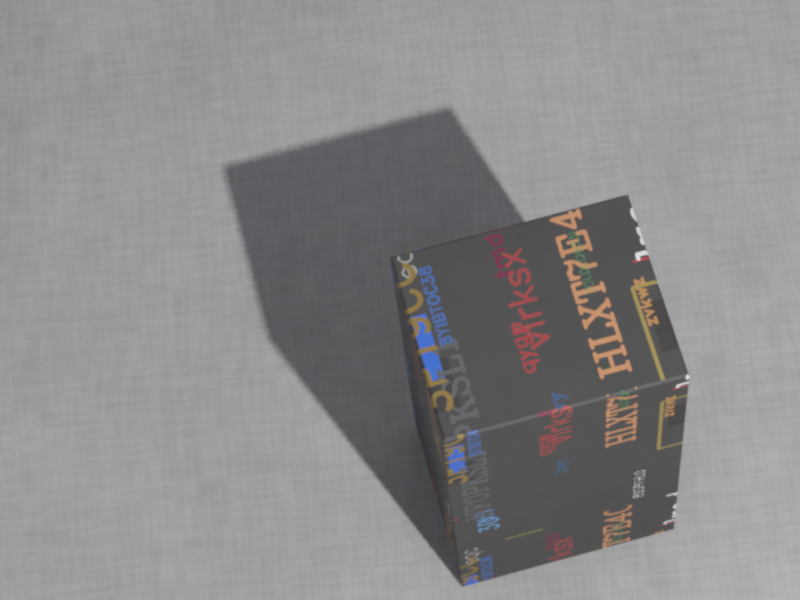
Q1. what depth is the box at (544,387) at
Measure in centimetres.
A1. 79.3

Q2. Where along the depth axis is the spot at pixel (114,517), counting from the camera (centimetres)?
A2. 93.7

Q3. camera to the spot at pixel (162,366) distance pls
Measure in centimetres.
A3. 96.0

